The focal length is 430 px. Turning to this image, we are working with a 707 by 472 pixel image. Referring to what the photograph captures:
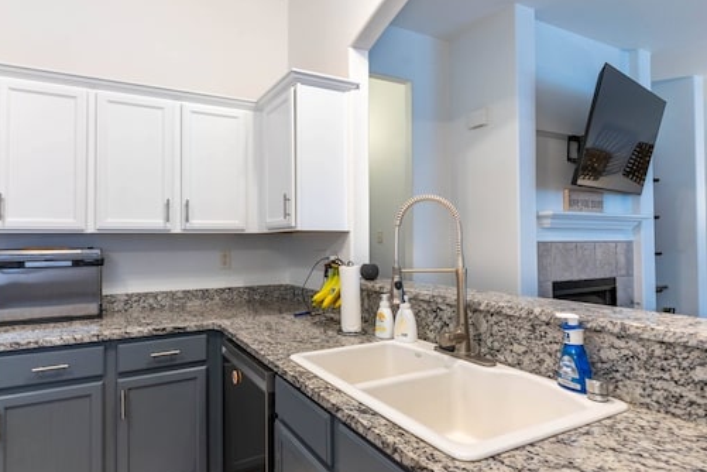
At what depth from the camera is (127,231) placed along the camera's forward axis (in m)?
2.16

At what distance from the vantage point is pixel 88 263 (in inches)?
82.2

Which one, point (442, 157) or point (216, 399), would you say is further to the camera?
point (442, 157)

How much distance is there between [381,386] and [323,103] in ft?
4.85

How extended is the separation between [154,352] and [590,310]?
5.79 ft

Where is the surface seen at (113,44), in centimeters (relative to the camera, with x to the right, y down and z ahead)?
(-143, -114, 242)

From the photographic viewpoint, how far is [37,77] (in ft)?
6.33

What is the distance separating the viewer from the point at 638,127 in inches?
138

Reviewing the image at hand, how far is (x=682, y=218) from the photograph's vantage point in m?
4.48

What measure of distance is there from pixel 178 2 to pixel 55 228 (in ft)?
5.33

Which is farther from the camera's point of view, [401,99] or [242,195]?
[401,99]

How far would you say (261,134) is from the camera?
8.20 ft

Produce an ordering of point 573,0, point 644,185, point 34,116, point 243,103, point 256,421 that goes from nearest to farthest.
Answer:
1. point 256,421
2. point 34,116
3. point 243,103
4. point 573,0
5. point 644,185

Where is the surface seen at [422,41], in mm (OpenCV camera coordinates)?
(547, -1567, 3448)

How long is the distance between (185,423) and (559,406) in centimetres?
165

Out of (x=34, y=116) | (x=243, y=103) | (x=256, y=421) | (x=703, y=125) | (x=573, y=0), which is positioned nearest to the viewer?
(x=256, y=421)

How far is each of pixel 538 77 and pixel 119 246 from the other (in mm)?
3195

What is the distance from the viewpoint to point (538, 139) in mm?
3374

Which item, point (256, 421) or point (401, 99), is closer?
point (256, 421)

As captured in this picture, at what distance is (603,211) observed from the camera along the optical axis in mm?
3746

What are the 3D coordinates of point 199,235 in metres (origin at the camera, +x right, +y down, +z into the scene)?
(-0.99, -0.01, 2.67)

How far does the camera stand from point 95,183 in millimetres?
2064

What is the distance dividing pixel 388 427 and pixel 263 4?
294 centimetres
